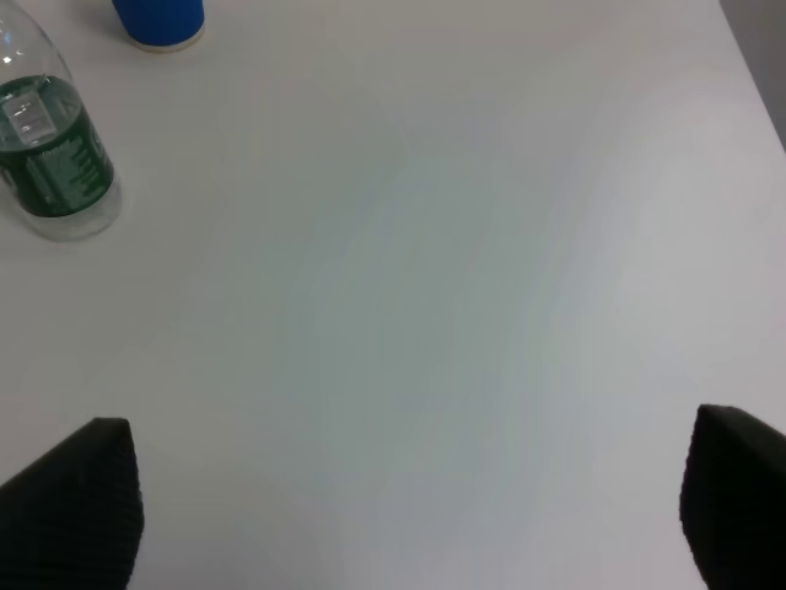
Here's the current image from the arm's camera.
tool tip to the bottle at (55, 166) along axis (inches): 11
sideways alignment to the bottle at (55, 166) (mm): left: 175
